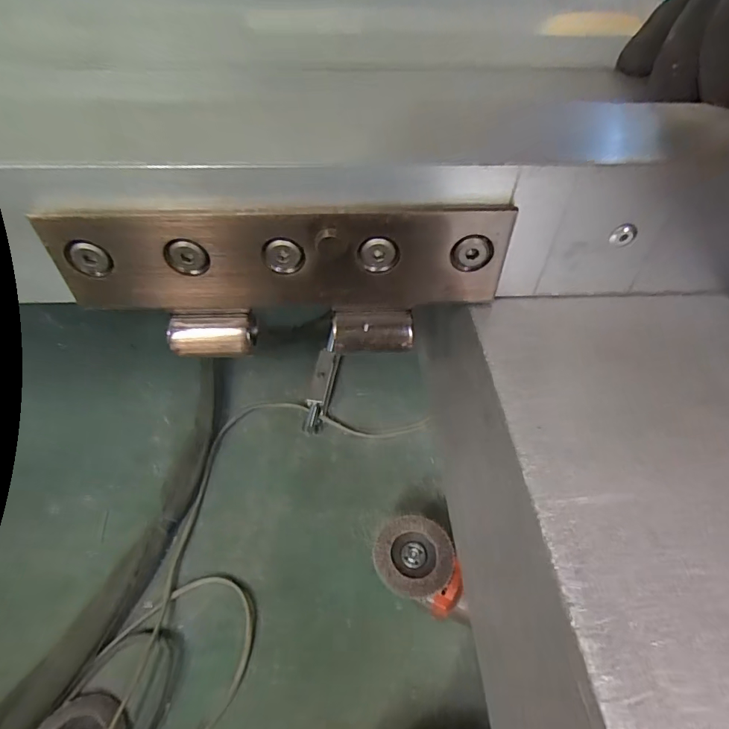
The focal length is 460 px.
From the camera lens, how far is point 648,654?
0.325ft

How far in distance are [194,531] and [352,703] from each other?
30.3cm

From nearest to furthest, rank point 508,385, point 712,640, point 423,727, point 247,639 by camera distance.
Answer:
point 712,640 → point 508,385 → point 423,727 → point 247,639

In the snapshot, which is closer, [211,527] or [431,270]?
[431,270]

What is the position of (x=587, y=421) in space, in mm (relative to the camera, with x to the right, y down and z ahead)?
(67, 17, 139)

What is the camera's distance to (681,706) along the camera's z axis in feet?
0.306

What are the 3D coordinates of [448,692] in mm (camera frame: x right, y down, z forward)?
(97, 381, 539)

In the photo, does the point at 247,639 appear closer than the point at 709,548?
No

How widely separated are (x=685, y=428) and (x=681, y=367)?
27 mm

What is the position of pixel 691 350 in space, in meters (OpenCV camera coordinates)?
(0.113, -0.005, 0.160)

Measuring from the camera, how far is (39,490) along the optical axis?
0.695 meters

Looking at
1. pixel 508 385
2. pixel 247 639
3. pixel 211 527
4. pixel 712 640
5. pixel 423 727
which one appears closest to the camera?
pixel 712 640

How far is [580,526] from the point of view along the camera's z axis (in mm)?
118

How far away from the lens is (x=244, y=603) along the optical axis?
0.606m

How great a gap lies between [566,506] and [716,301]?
115 millimetres

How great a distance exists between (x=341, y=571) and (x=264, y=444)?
0.228 metres

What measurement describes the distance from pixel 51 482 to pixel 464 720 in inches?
25.79

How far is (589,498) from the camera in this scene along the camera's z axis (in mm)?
122

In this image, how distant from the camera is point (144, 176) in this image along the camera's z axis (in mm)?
136

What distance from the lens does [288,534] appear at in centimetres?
66.6

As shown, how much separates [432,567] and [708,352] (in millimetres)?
462

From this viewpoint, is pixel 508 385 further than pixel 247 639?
No

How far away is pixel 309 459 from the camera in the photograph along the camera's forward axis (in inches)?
29.11
